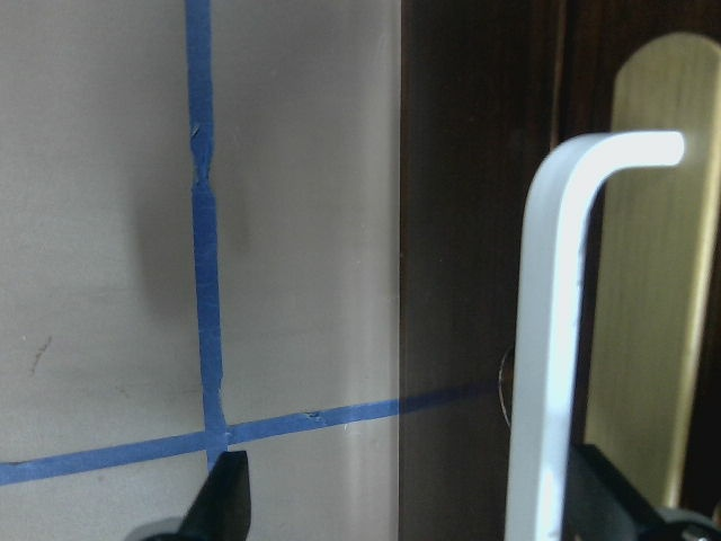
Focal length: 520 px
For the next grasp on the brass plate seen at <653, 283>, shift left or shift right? right
